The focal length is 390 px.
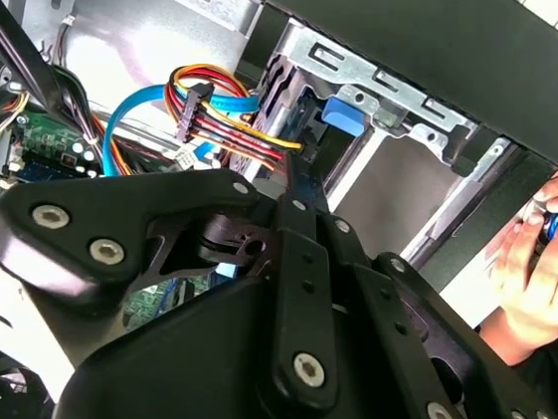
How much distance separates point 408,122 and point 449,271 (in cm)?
7.1

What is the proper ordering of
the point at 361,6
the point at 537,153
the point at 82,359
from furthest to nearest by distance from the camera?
the point at 537,153
the point at 361,6
the point at 82,359

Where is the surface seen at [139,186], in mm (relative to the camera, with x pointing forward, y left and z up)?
(92, 33, 5)

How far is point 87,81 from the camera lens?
289mm

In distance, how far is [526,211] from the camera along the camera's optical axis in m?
0.39

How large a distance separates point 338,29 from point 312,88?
3.5 cm

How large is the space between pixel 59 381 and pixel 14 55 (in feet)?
0.50

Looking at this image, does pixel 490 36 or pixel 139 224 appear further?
pixel 490 36

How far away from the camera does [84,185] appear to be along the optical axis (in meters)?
0.08

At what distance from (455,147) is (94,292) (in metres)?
0.14

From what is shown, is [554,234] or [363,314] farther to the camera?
[554,234]

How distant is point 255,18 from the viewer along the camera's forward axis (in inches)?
4.87

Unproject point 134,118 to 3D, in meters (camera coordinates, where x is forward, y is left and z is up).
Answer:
(0.305, 0.114, 0.071)

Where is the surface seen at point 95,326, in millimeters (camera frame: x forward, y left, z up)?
(70, 33, -21)

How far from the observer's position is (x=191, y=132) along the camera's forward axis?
161 millimetres

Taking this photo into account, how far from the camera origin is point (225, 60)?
0.29 meters

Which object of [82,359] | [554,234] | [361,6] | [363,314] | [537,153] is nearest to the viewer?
[82,359]

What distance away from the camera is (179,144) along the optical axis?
0.32 metres

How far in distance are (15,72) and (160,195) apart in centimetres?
12.8

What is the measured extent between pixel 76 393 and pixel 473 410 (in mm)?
81

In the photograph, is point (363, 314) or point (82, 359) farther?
point (363, 314)

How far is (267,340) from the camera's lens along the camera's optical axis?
71 mm

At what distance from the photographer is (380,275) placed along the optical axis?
10.2cm
